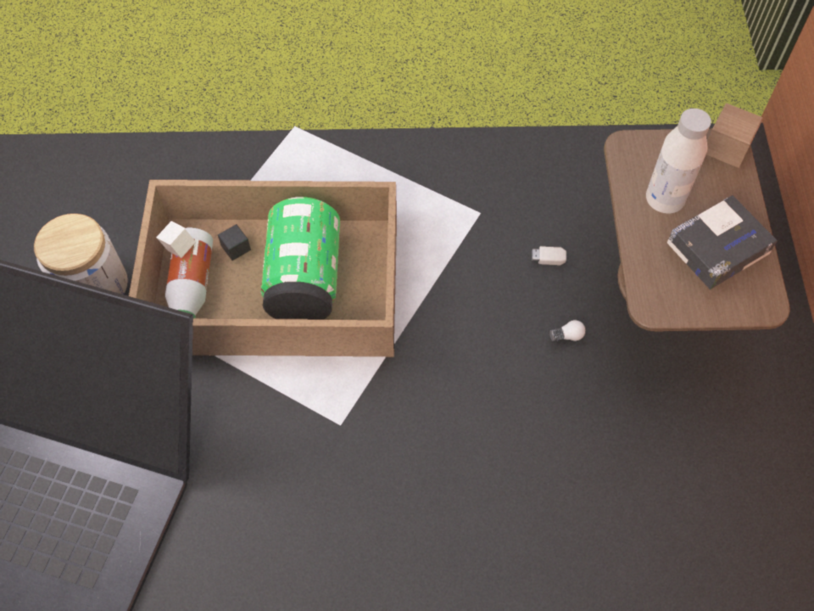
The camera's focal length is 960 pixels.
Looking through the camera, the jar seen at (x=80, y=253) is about 1081 mm away.
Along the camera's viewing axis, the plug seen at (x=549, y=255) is 1184 mm out.
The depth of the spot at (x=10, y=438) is 1071 mm.
